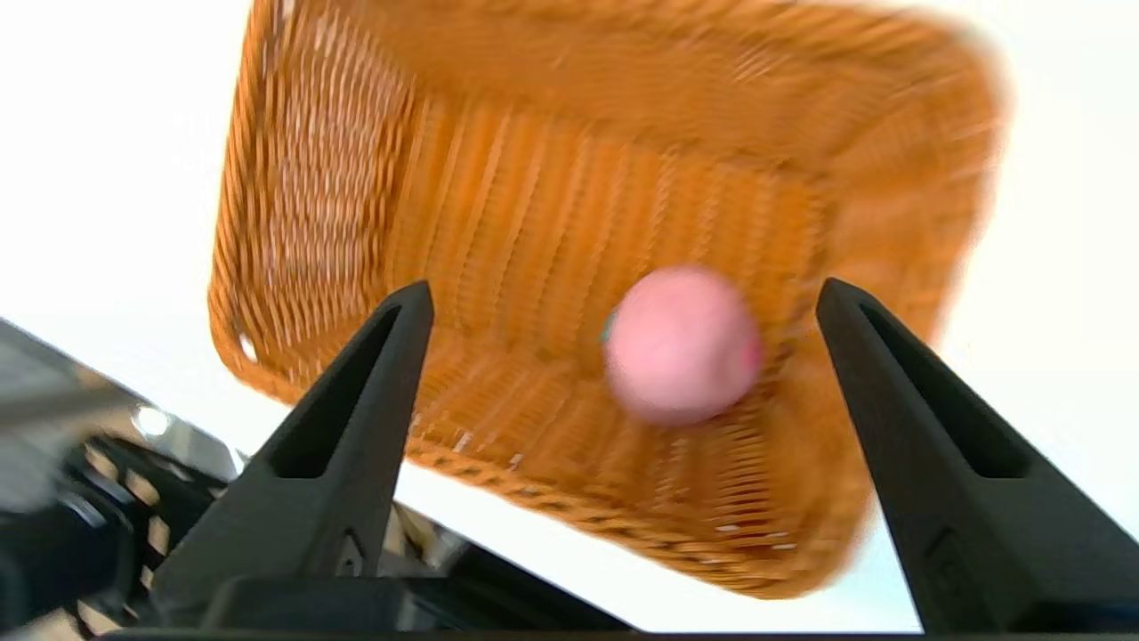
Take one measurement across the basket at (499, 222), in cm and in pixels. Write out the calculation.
Actual span ≈ 31.0 cm
Edge pixels: (220, 200), (937, 321)
Span in pixels = √((937 − 220)² + (321 − 200)²) = 727 px
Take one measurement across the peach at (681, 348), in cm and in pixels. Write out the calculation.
Actual span ≈ 6.9 cm
Edge pixels: (668, 269), (694, 423)
Span in pixels = √((694 − 668)² + (423 − 269)²) = 156 px
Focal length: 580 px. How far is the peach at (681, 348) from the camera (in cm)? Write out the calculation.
Distance = focal length × actual span / span in pixels = 580 × 6.9 / 156 = 25.7 cm
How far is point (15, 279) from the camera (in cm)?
50.0
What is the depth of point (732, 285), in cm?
29.0
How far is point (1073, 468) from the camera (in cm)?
25.2
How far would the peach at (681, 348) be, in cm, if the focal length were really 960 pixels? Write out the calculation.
Distance = focal length × actual span / span in pixels = 960 × 6.9 / 156 = 42.5 cm
